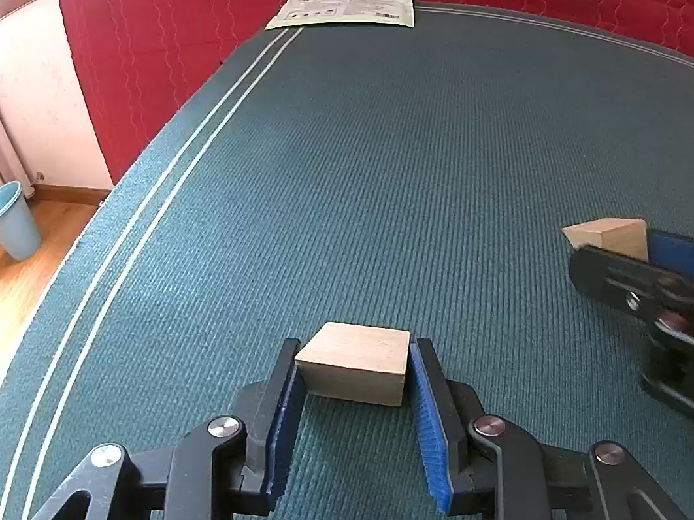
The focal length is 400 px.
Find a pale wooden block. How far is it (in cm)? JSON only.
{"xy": [346, 362], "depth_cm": 10.7}
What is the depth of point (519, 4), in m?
0.395
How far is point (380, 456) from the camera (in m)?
0.111
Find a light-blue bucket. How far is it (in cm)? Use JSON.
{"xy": [16, 218], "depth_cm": 108.6}
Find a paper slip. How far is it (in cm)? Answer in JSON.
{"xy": [306, 8], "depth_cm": 38.0}
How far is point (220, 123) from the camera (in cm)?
23.8
